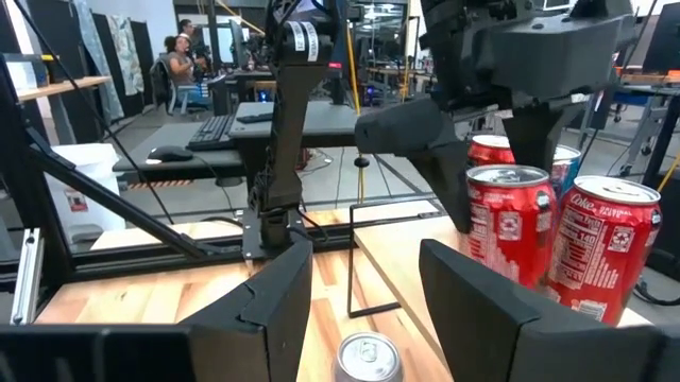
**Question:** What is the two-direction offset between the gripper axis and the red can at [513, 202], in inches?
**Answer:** right by 4.3 inches, then down by 1.2 inches

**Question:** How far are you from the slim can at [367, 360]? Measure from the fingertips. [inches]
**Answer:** 8.9 inches

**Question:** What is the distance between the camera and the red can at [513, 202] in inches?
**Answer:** 9.1 inches

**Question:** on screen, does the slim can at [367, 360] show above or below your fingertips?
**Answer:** below

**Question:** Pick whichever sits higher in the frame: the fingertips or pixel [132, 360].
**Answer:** the fingertips

